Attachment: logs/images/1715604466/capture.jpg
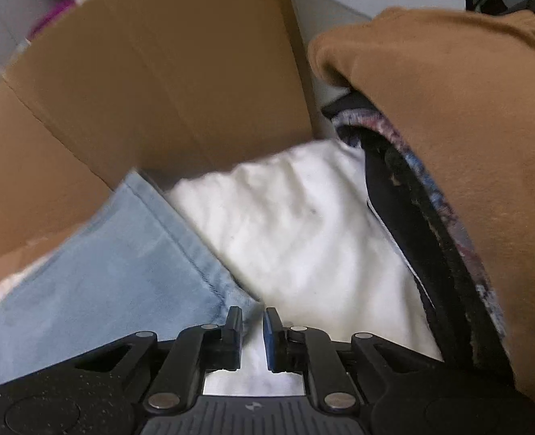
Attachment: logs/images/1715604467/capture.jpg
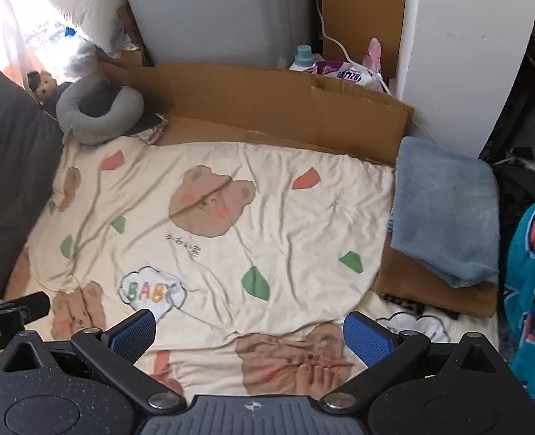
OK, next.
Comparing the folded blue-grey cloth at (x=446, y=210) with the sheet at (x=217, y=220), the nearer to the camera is the folded blue-grey cloth.
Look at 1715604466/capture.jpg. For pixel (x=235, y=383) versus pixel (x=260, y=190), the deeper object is pixel (x=260, y=190).
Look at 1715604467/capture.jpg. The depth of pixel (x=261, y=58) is 0.74 m.
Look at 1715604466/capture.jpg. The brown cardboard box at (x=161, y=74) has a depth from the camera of 0.21 m.
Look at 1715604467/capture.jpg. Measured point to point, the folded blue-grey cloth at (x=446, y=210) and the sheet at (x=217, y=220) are 0.51 m apart.
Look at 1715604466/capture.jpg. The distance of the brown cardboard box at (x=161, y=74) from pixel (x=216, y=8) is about 0.07 m.
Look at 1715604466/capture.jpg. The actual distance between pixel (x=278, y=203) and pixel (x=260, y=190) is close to 0.02 m.
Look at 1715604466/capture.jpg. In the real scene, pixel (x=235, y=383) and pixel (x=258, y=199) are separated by 0.14 m, point to point.
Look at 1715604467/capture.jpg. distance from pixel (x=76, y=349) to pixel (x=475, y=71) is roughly 0.71 m
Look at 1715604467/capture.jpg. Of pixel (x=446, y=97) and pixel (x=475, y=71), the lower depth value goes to pixel (x=475, y=71).
